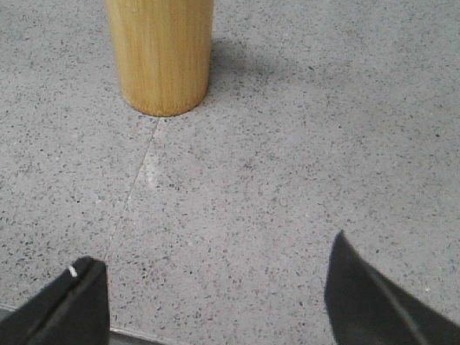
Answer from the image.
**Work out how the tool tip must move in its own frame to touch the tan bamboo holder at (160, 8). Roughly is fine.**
0.04 meters left, 0.07 meters up, 0.20 meters forward

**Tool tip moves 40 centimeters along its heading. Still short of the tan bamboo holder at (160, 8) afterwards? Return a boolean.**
false

